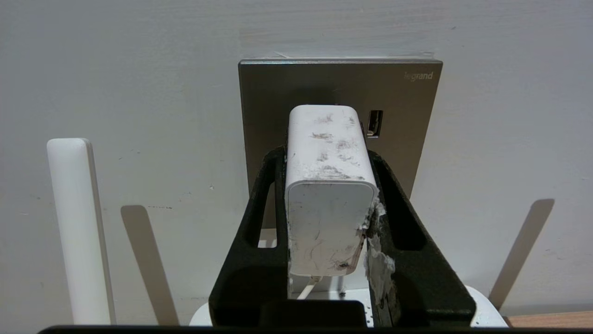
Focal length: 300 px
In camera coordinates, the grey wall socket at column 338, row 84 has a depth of 12cm.
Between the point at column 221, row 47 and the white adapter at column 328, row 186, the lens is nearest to the white adapter at column 328, row 186.
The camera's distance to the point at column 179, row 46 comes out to 12cm.
